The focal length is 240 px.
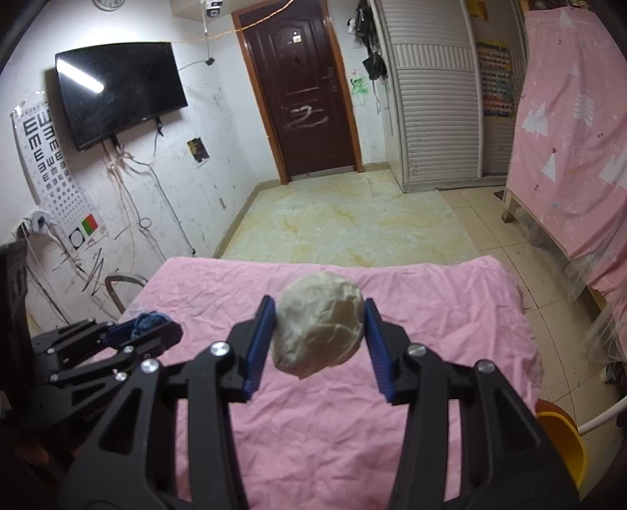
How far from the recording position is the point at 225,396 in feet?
0.205

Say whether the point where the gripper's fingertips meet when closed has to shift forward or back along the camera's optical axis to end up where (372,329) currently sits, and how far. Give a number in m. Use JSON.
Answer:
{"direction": "back", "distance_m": 0.035}

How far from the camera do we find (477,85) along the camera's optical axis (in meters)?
1.228

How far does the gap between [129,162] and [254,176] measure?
169.0 cm

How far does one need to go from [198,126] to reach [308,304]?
6.426 ft

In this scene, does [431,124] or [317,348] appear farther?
[431,124]

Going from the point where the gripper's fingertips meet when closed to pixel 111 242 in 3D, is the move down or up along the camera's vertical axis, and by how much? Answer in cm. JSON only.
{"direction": "up", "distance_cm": 5.7}

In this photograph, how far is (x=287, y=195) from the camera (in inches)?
91.91

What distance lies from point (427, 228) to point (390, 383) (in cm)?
160.7

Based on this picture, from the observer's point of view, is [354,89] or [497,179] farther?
[354,89]

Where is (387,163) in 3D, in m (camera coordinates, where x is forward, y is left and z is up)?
(2.338, -0.730, 0.871)

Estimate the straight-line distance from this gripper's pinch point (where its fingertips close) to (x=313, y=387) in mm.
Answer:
114

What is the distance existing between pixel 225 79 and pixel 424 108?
187.0cm

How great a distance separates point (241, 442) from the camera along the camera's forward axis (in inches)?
6.11

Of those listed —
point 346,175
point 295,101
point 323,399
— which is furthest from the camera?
point 346,175

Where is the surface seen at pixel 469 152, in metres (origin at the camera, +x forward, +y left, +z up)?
(1.599, -1.254, 0.780)

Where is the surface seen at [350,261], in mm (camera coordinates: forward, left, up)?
(1428, -198, -85)

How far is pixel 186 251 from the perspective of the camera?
1.361 m

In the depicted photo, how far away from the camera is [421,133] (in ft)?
5.159

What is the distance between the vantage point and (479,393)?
0.052m

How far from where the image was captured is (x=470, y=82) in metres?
1.231

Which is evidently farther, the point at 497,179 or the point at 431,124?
the point at 497,179

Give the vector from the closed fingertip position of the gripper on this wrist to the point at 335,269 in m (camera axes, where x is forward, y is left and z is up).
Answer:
(0.183, -0.022, 0.008)

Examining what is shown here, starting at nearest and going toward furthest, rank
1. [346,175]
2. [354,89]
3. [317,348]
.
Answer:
1. [317,348]
2. [354,89]
3. [346,175]

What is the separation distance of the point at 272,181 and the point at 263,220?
0.738 meters

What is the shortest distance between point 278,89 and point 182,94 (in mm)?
1077

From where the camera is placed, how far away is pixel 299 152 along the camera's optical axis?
2400 mm
